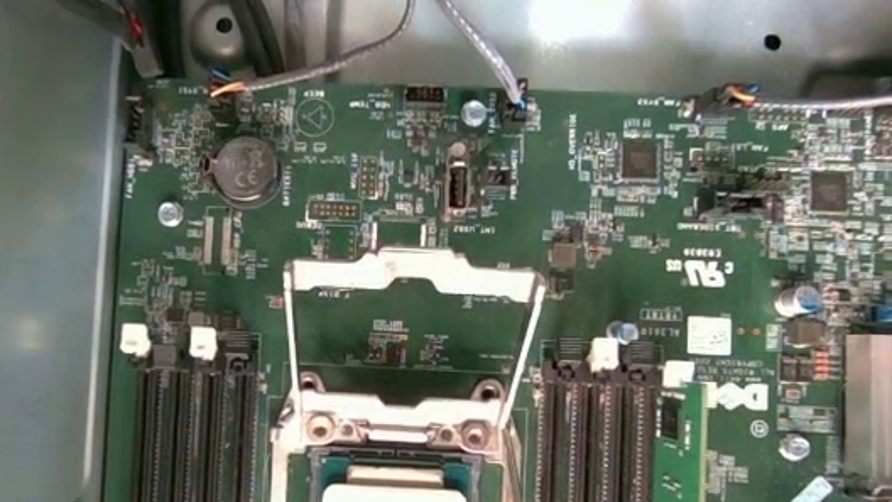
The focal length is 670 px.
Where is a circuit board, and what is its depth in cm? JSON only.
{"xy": [678, 232], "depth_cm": 20.5}
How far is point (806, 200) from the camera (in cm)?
20.4
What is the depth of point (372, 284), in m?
0.159
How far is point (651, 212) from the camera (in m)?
0.206
